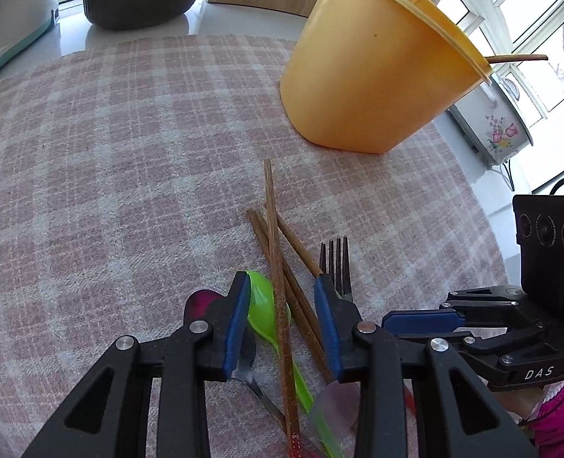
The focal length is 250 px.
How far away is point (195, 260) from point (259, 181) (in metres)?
0.067

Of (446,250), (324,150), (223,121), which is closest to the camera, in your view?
(223,121)

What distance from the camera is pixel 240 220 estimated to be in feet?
0.482

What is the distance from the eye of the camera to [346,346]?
7.3 cm

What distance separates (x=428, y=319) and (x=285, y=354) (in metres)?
0.095

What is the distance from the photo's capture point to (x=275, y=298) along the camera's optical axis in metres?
0.134

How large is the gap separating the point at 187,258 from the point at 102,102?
0.138 metres

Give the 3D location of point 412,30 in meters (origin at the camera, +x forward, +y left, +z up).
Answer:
(0.085, -0.069, 0.102)

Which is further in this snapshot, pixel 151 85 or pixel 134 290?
pixel 151 85

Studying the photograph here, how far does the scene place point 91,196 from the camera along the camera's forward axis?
11.3cm

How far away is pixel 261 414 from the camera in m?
0.109

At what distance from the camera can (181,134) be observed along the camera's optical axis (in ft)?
0.493

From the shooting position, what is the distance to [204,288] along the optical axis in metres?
0.125

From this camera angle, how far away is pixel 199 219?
13.7 cm

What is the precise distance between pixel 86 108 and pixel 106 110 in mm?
20

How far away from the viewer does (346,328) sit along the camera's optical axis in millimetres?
81

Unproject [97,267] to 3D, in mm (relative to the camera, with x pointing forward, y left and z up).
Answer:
(104, 97, -22)

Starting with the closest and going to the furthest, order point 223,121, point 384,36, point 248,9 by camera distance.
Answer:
point 384,36 → point 223,121 → point 248,9

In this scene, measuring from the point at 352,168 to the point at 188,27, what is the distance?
248 mm

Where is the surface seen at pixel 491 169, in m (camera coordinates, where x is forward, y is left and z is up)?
(0.450, -0.532, 0.143)

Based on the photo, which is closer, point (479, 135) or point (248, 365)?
point (248, 365)

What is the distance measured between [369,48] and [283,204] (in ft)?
0.372

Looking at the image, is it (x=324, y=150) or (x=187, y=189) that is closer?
(x=187, y=189)
